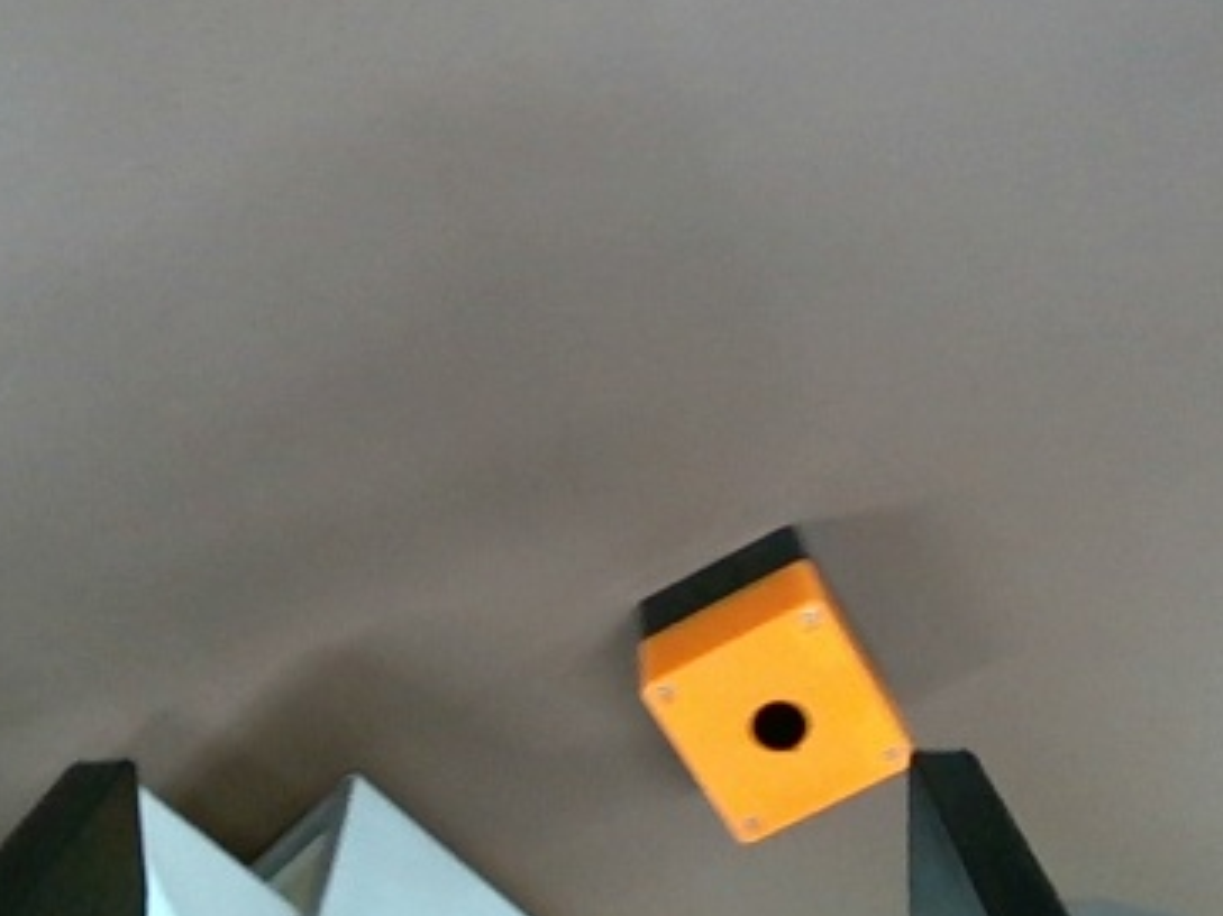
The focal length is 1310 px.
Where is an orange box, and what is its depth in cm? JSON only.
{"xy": [763, 695], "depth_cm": 46.2}
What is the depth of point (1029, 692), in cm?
53.4
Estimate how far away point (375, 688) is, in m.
0.53
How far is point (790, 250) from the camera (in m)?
0.48
